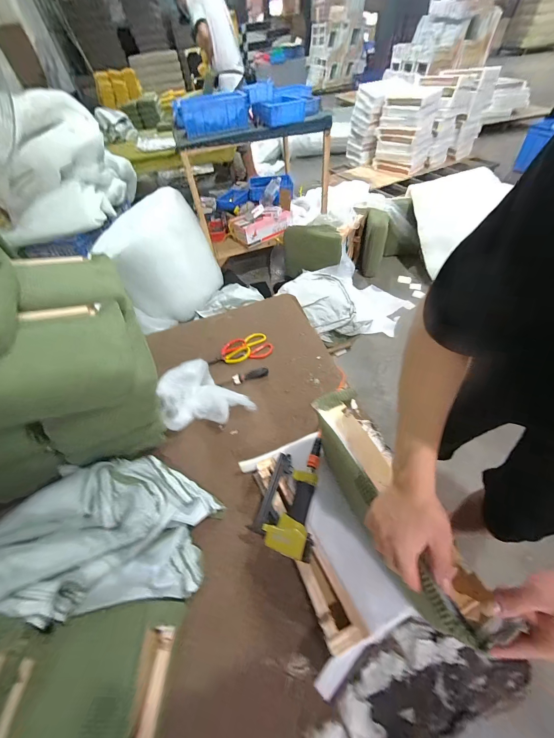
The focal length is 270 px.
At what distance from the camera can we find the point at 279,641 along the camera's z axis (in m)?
0.546

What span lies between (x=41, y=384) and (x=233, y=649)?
64.4 cm

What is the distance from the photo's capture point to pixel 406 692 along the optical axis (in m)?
0.480

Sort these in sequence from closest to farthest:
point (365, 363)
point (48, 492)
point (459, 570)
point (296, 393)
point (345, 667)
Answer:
point (459, 570), point (345, 667), point (48, 492), point (296, 393), point (365, 363)

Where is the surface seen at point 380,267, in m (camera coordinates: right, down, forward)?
(0.695, -0.681, 1.845)

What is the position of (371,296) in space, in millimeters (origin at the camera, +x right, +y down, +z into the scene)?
(587, -453, 1705)

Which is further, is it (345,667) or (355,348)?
(355,348)

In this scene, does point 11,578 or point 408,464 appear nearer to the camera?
point 408,464

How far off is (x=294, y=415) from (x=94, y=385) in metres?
0.533

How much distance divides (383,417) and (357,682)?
92.4 centimetres

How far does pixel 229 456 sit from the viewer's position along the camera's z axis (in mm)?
790

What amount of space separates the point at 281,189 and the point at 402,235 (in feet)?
2.981

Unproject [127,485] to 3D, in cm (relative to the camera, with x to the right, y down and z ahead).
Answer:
(-36.3, 28.4, 66.8)

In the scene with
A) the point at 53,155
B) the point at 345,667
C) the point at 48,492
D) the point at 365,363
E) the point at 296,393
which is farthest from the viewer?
the point at 53,155

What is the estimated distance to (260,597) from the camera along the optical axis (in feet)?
1.941

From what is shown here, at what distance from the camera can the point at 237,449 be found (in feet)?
2.635

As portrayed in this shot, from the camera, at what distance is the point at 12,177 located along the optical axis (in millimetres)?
1568

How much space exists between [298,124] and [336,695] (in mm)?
2024

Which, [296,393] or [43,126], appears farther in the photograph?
[43,126]

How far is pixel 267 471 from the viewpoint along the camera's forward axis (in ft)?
2.276

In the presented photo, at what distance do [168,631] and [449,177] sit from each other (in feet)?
7.899

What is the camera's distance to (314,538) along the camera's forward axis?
1.898ft

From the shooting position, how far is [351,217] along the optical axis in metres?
1.599
